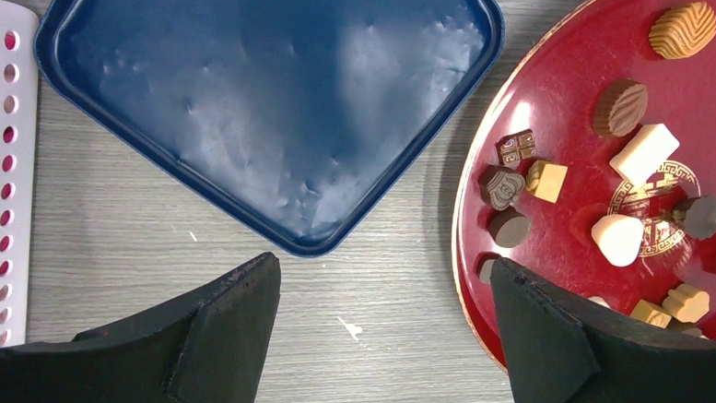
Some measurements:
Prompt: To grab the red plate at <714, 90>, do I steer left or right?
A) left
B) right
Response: B

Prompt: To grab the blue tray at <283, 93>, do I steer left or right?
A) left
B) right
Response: A

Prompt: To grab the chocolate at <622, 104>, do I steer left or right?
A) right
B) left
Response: A

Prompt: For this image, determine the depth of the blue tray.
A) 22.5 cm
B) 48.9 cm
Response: A

